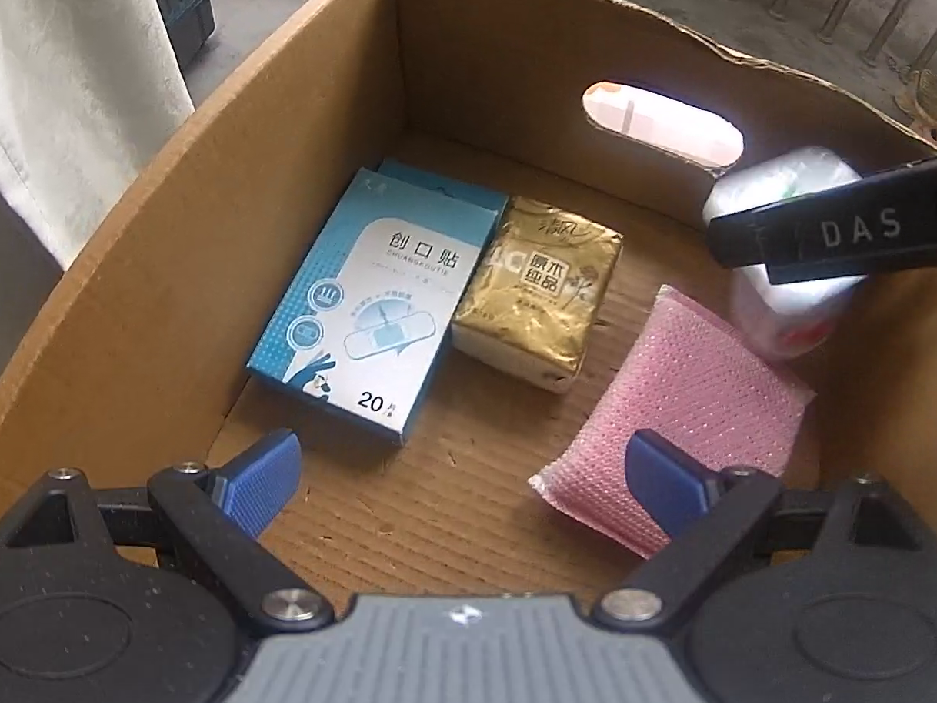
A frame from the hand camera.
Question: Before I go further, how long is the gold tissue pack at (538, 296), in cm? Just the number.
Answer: 7.8

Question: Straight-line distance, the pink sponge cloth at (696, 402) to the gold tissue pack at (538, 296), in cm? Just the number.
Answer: 7.9

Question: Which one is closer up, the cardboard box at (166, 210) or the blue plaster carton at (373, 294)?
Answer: cardboard box

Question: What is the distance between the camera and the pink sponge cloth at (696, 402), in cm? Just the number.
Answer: 21.8

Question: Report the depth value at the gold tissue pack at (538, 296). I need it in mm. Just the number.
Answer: 238

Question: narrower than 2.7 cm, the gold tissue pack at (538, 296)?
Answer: No

